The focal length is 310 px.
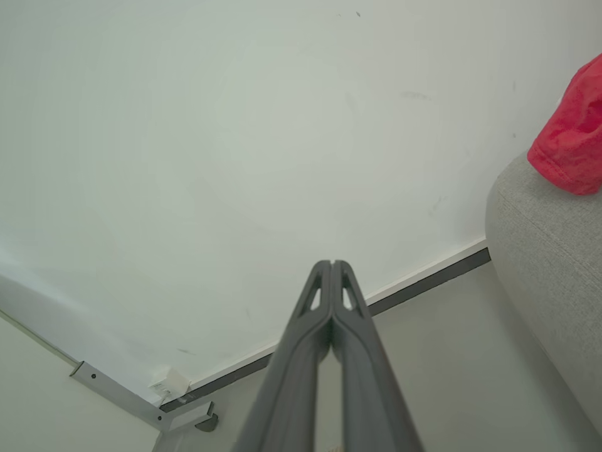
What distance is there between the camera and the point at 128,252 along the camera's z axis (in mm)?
794

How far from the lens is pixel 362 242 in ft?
2.310

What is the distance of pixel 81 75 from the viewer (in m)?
0.617

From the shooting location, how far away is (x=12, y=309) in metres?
0.942

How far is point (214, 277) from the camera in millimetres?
798

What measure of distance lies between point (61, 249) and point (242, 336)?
504 mm

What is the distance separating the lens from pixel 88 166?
0.702m

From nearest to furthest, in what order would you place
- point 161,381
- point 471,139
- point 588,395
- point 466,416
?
point 588,395
point 466,416
point 471,139
point 161,381

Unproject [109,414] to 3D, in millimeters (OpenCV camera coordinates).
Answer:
(-501, 493, 808)

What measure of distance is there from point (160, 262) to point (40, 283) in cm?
37.3

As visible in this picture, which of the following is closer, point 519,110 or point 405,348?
point 519,110

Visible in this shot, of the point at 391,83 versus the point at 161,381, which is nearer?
the point at 391,83

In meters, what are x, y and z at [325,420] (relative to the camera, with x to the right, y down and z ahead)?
(0.052, 0.423, 0.633)

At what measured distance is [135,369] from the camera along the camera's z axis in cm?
100.9

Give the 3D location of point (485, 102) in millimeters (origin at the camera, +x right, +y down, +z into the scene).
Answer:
(337, -227, 541)

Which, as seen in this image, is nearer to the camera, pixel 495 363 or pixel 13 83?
pixel 495 363

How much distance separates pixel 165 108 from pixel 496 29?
60.2cm

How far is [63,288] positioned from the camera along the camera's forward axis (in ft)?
2.886

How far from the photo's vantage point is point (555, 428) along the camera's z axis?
1.222 feet

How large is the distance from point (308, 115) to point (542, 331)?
506 millimetres

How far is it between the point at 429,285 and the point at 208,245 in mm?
547

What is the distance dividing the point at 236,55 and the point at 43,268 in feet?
2.455

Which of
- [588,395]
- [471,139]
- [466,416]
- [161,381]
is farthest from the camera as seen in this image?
[161,381]
